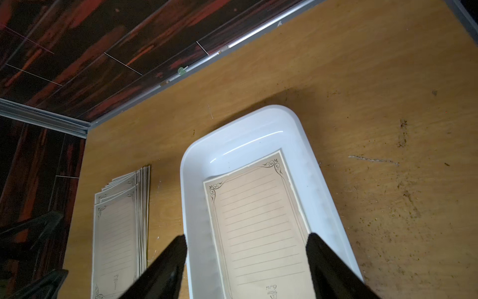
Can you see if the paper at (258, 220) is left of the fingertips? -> No.
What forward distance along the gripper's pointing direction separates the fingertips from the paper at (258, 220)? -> About 6.4 inches.
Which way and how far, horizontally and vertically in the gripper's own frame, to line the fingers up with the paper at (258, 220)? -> Right 1.1 inches / down 6.6 inches.
